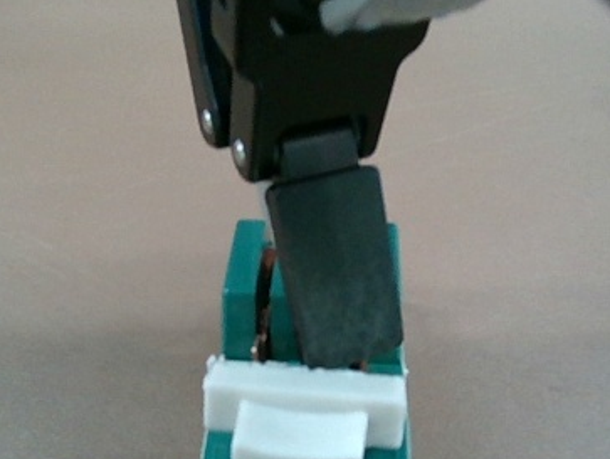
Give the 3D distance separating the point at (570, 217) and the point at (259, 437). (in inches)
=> 7 inches
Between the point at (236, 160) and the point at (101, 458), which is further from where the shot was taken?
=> The point at (101, 458)
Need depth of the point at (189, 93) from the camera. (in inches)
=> 13 inches
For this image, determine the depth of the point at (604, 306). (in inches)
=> 8 inches
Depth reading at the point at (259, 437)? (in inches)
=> 5 inches
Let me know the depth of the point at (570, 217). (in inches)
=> 10 inches
